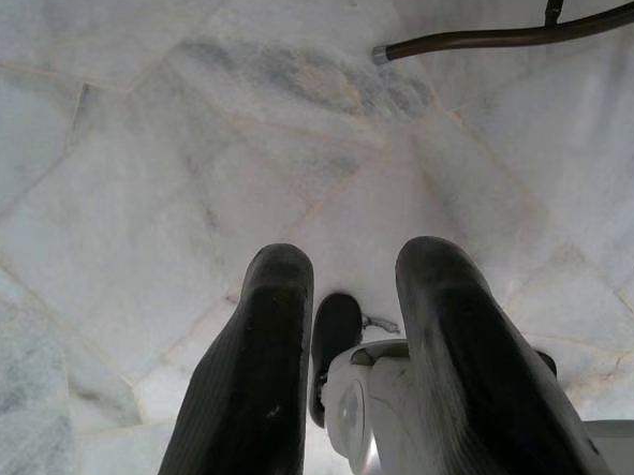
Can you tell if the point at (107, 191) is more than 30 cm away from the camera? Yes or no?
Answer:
yes
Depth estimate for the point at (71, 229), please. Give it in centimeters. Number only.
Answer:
63.9
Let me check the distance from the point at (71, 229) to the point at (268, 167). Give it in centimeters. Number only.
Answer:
29.8
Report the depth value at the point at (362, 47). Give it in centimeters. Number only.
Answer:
65.6
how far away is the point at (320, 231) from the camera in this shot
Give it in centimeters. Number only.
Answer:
64.7
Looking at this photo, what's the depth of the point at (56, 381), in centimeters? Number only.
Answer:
63.2
